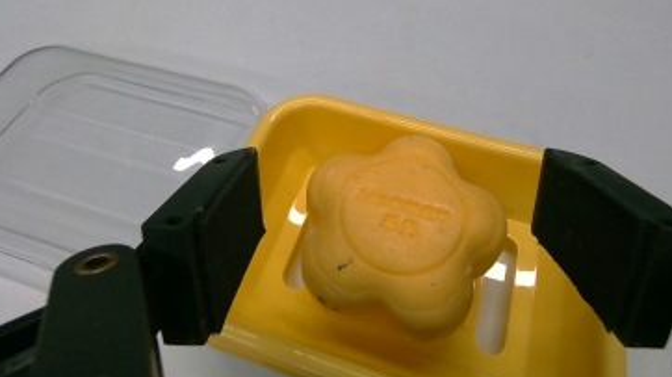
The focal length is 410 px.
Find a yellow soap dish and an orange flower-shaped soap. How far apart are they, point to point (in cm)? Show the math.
Yellow soap dish: pixel (351, 127), depth ~ 15.5 cm
Orange flower-shaped soap: pixel (403, 233), depth ~ 11.5 cm
Offset across the image ~ 3.7 cm
Depth offset = 15.5 - 11.5 = 4.0 cm
Total distance = sqrt(offset across the image**2 + depth offset**2) = sqrt(3.7**2 + 4.0**2) = 5.4 cm
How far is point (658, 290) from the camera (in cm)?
6.6
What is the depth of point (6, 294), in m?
0.152
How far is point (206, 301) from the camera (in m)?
0.068
